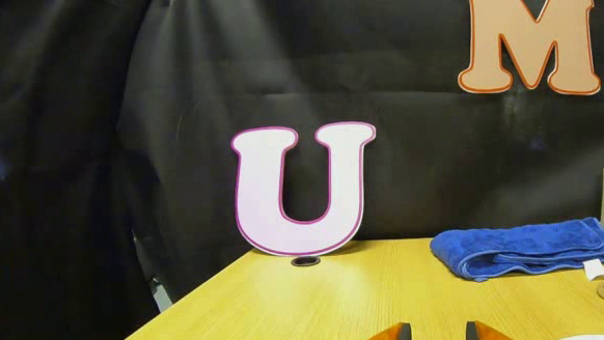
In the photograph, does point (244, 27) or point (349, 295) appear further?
point (244, 27)

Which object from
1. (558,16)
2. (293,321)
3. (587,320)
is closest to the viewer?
(587,320)

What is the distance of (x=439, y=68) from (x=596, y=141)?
407mm

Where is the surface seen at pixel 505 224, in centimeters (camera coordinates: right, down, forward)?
(42.8, 13.6, 60.3)

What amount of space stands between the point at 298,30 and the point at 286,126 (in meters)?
0.24

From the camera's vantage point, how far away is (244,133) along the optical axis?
27.50 inches

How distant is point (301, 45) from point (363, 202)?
0.40m

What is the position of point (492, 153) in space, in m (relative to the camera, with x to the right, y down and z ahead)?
(0.385, -0.041, 0.598)

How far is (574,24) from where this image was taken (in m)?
0.49

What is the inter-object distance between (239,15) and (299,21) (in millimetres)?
152

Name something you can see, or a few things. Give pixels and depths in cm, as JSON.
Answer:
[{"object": "folded blue towel", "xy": [530, 249], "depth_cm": 41.0}]

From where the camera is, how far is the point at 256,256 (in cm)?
62.4

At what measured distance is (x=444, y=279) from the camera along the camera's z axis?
0.42 metres

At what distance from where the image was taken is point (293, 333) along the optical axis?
319 millimetres

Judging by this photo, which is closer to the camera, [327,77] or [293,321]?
[293,321]

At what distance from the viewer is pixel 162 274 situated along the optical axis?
0.70 meters

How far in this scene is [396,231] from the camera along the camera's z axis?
0.66 meters

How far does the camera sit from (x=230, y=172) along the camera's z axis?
2.312ft
